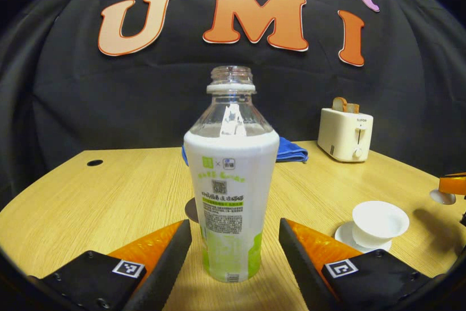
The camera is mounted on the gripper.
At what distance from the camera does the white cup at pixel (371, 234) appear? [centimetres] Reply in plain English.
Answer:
The distance between the lens and the white cup at pixel (371, 234) is 13.3 centimetres.
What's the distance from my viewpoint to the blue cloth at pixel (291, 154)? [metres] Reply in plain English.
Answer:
The distance between the lens and the blue cloth at pixel (291, 154) is 0.524 metres.
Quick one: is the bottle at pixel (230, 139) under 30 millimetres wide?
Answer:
nope
